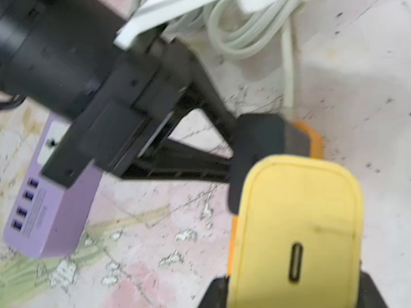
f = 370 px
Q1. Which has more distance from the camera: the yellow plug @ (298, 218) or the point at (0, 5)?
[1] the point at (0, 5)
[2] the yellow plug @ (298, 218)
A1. 1

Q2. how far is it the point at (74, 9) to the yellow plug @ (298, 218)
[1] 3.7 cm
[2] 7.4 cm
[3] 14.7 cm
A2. 3

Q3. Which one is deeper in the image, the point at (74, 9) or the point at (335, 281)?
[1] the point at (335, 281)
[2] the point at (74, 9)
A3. 2

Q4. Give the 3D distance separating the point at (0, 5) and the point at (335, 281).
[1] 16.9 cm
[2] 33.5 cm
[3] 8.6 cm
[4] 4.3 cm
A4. 1

